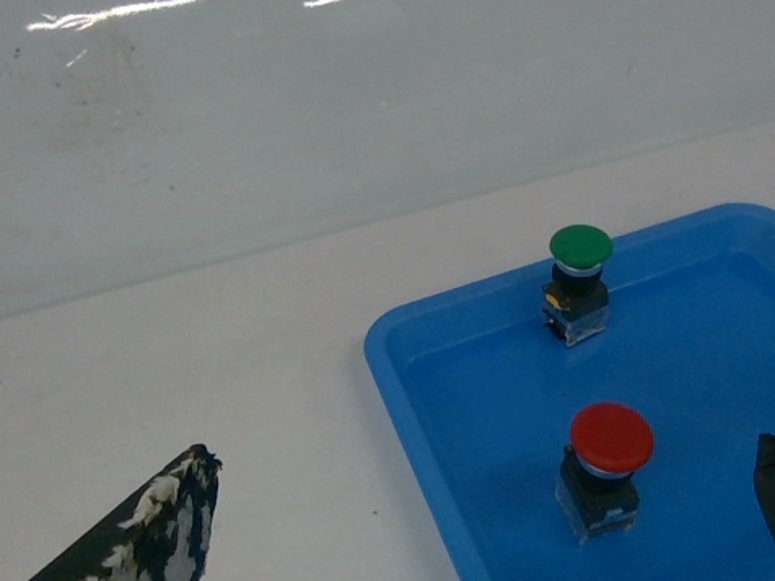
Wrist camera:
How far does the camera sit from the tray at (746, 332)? 43.7 centimetres.
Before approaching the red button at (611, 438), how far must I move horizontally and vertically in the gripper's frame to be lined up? Right by 7.3 centimetres, then down by 12.9 centimetres.
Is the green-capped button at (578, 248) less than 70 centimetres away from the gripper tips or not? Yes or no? Yes.
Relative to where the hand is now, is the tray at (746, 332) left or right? Right.
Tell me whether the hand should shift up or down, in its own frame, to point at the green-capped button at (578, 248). Down.
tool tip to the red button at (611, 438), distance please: 21.3 centimetres.
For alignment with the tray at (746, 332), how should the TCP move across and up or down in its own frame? Right by 20.3 centimetres, then down by 16.1 centimetres.
